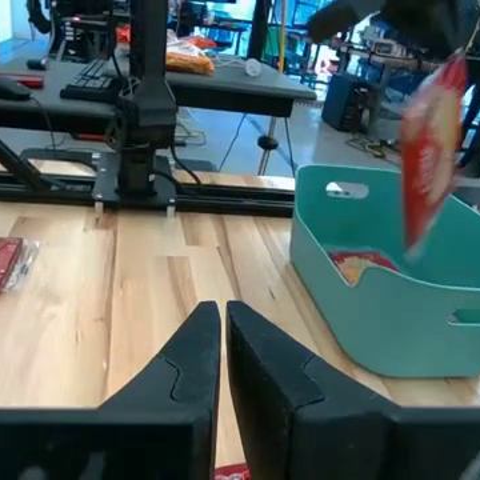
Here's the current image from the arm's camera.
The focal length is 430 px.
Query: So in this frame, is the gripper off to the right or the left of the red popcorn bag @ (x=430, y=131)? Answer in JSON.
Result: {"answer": "left"}
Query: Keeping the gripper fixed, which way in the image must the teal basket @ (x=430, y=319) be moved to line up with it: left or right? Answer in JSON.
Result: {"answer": "left"}
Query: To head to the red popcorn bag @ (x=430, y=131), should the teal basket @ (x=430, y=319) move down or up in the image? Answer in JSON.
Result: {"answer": "up"}
